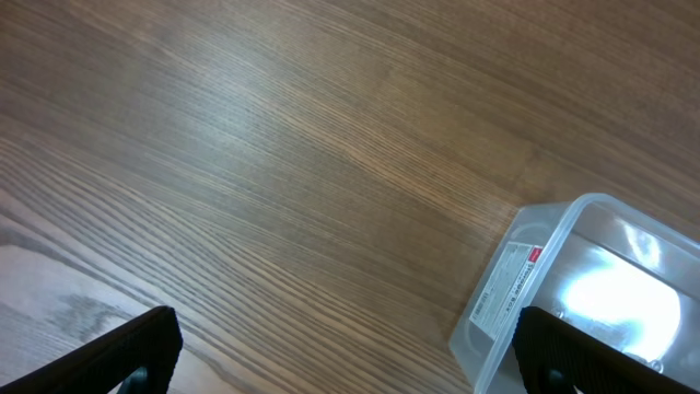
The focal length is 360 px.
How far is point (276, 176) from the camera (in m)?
0.342
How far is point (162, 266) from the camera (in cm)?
33.7
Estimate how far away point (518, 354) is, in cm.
9.5
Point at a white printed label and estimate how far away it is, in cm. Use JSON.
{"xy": [509, 277], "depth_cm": 30.0}
